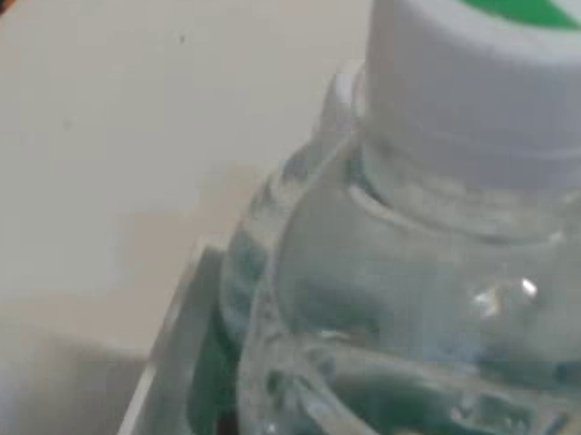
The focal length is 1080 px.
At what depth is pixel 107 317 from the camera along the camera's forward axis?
45.2 cm

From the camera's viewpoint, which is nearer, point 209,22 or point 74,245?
point 74,245

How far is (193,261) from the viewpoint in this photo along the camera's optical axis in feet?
1.264

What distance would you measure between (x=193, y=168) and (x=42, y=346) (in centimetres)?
13.4

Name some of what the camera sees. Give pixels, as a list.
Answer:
- held bottle [454, 385]

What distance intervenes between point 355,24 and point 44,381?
0.317 m

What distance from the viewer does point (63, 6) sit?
0.595 meters

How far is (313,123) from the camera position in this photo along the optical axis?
57.5 centimetres

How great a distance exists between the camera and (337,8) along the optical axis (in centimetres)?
65.6

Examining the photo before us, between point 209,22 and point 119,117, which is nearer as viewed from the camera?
point 119,117

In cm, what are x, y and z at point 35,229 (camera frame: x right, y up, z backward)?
(-11.3, -0.5, -47.6)

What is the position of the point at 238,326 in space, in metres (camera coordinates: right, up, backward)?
(-0.016, -0.035, -0.344)

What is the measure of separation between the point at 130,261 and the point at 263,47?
18.5cm

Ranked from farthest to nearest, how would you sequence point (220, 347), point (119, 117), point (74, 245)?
point (119, 117) > point (74, 245) > point (220, 347)

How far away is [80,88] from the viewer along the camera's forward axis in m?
0.549

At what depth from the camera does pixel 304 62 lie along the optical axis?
61.2 centimetres

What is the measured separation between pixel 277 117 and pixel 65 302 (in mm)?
173

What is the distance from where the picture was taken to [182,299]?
14.83 inches
